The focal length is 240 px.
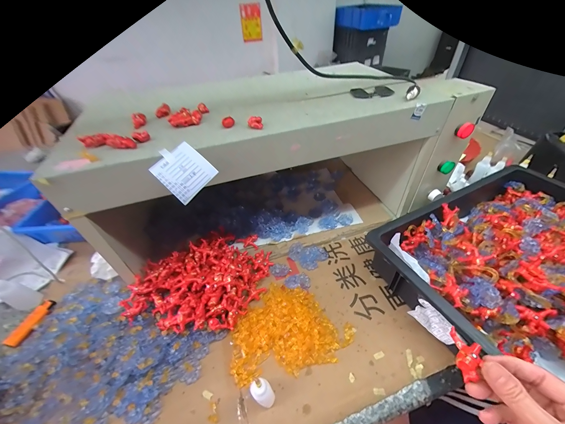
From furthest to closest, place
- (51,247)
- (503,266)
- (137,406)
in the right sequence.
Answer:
(51,247)
(503,266)
(137,406)

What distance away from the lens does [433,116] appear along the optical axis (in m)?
0.399

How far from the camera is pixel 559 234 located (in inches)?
15.84

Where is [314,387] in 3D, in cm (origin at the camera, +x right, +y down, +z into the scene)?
(4.7, 25.3, 34.6)

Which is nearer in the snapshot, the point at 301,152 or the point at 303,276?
the point at 301,152

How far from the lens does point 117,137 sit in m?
0.306

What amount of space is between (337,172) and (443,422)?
0.698m

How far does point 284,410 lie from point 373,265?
29.3 centimetres

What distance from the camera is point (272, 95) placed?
446mm

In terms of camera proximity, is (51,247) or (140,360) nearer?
(140,360)

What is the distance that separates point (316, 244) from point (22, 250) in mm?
641

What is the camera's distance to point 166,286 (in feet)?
1.364

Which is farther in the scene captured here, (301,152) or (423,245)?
(423,245)

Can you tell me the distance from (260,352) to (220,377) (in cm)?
6.6

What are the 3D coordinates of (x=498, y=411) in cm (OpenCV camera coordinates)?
(19.7, 18.2, 21.9)

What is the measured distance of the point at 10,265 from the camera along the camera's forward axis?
506mm

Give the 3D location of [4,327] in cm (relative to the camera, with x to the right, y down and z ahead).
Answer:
(-50.1, 20.8, 43.1)

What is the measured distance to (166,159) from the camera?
0.295m

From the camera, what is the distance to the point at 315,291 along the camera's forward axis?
1.500ft

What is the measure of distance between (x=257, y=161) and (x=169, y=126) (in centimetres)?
14.6

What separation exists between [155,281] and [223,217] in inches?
7.42

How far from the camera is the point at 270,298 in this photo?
43.3 centimetres

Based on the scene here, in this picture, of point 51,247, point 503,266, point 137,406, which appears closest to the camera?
point 137,406
